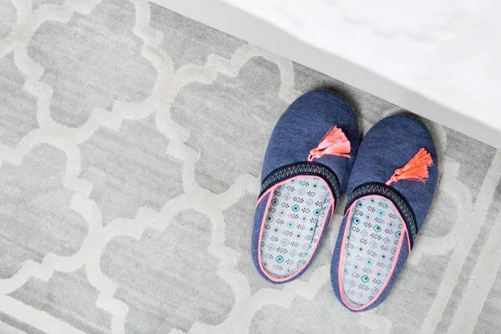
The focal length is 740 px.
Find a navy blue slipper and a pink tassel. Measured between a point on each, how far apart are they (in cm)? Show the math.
Navy blue slipper: pixel (382, 210), depth ≈ 96.2 cm
Pink tassel: pixel (414, 169), depth ≈ 94.9 cm
Gap in the image plane ≈ 6.7 cm
Depth gap = 96.2 − 94.9 = 1.3 cm
Distance = √(gap in the image plane² + depth gap²) = √(6.7² + 1.3²) = 6.8 cm
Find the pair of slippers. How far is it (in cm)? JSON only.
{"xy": [317, 190], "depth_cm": 97.0}
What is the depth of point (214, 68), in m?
0.997
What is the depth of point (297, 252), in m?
0.973
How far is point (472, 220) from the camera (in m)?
0.982
